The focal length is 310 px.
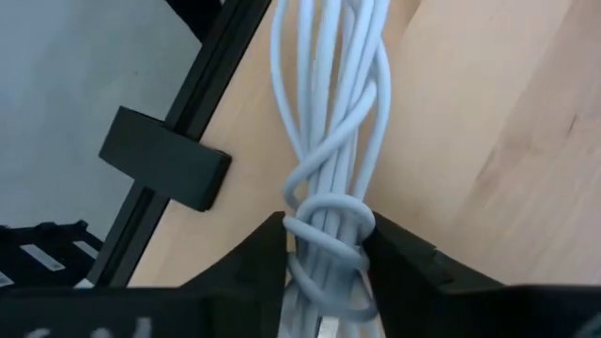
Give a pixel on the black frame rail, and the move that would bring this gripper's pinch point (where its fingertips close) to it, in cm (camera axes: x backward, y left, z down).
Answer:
(202,114), offset (-2.0, 5.0, -4.3)

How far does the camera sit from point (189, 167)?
122 millimetres

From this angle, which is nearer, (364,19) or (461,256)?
(364,19)

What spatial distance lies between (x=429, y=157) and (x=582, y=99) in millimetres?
52

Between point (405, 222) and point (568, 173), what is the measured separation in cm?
5.5

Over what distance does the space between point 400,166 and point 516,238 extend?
45 mm

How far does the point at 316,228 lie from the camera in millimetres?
88

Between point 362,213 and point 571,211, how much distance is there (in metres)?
0.07

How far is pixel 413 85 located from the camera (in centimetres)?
11.2

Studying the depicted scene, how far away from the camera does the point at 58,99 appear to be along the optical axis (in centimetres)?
101.1

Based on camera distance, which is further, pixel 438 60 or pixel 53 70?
pixel 53 70

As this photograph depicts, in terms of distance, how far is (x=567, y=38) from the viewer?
0.339 ft

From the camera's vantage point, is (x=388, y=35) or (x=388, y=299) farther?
(x=388, y=35)

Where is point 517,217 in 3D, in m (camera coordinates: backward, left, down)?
(-0.103, -0.075, 0.016)

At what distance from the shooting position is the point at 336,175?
0.09 m

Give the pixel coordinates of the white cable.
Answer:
[329,141]

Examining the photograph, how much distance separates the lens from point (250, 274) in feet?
0.21

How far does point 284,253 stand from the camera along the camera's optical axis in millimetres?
88

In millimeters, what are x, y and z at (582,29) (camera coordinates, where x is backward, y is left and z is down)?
(-103, -96, -48)
